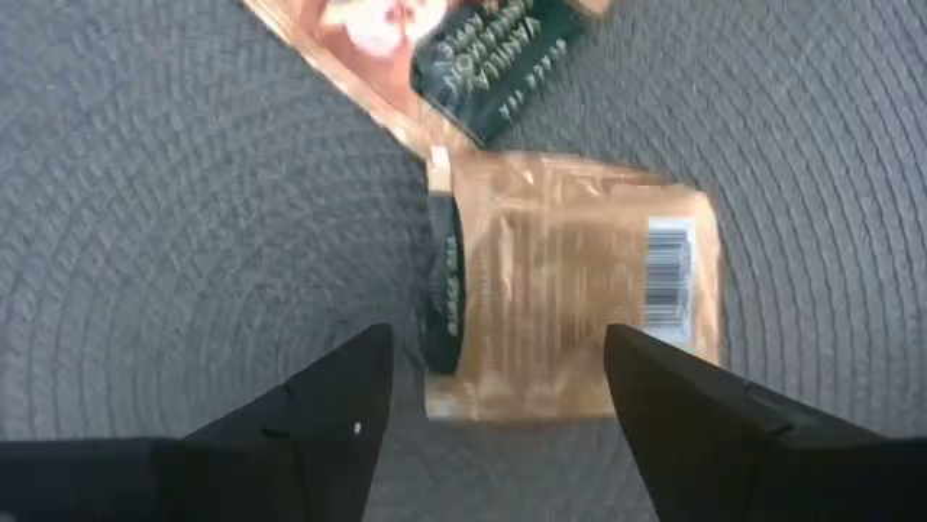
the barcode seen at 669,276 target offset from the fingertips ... 40 millimetres right, then 13 millimetres up, then 8 millimetres forward
